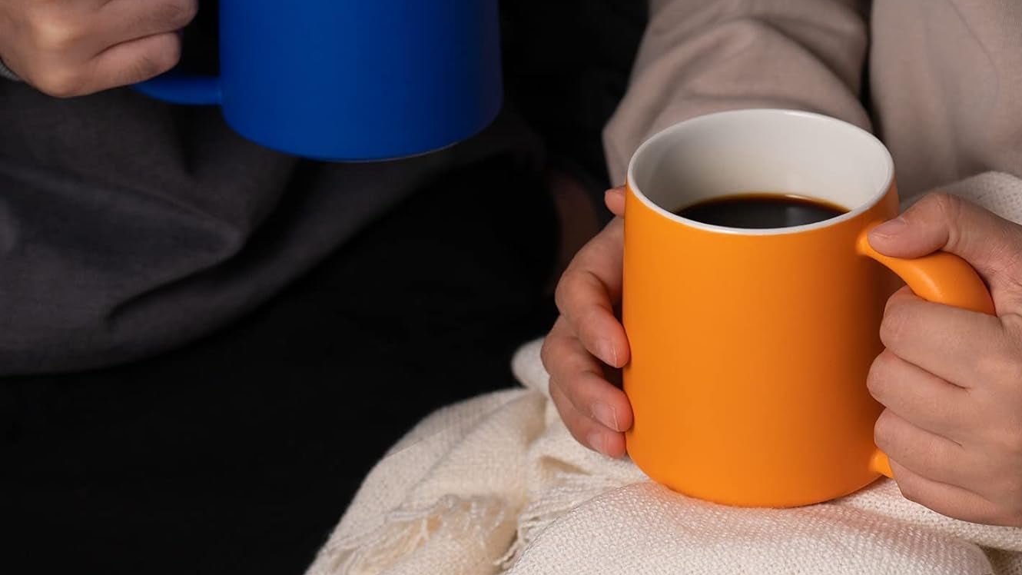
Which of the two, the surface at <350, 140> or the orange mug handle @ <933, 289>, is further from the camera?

The farther one is the surface at <350, 140>.

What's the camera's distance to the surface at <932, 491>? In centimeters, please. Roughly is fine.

68 centimeters or so.

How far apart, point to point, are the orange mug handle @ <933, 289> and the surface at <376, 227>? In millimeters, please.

Around 377 millimeters.

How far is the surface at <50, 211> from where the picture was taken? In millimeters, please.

The camera is 903 millimeters from the surface at <50, 211>.

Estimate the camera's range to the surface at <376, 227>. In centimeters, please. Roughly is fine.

Close to 99 centimeters.

